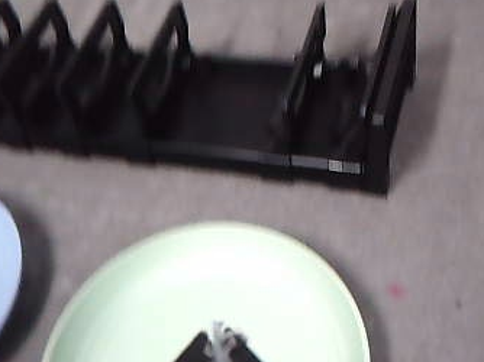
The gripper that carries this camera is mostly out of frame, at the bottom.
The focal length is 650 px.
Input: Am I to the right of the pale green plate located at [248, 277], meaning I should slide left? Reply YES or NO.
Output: NO
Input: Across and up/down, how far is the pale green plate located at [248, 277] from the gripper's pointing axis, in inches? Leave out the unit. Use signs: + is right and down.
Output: [0.7, 4.8]
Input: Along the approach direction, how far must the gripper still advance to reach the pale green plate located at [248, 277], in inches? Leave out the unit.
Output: 11.0
